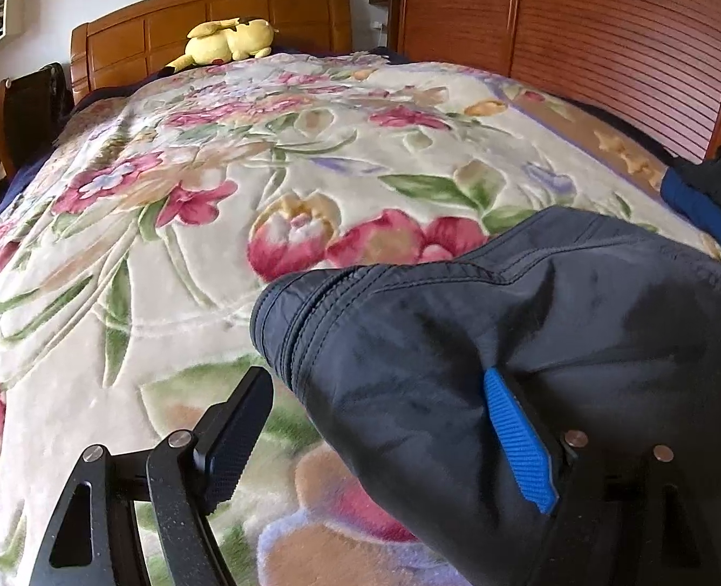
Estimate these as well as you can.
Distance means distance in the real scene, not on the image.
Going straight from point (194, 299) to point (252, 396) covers 155 mm.
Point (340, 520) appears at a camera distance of 123 mm.
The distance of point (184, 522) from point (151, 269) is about 249 mm.
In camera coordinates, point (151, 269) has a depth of 241 mm.
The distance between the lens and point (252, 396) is 94 mm.
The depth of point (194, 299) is 220 mm.
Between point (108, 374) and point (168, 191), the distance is 247 mm.
